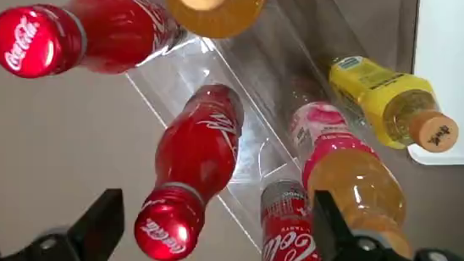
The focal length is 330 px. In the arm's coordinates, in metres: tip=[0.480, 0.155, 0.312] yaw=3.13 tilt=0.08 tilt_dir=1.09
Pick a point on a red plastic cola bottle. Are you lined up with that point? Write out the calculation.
Red plastic cola bottle: pixel (195, 156)
Spot straight below the gripper: (226, 167)
Gap right in the image ≈ -0.016 m
Gap up in the image ≈ 0.010 m
Image right, in the arm's axes = (cos(yaw), sin(yaw)) = (cos(3.13), sin(3.13)) = (-1.000, 0.012)
Image up, in the arm's axes = (-sin(yaw), cos(yaw)) = (-0.012, -1.000)
Move = gap right × image right + gap up × image up = -0.016 × (-1.000, 0.012) + 0.010 × (-0.012, -1.000) = (0.016, -0.010) m
Target = tip + move = (0.480, 0.155) + (0.016, -0.010) = (0.496, 0.145) m
Distance to move = √(0.016² + (-0.010)²) = 0.019 m
Lined up (within 0.02 m)? 0.019 < 0.02, so yes
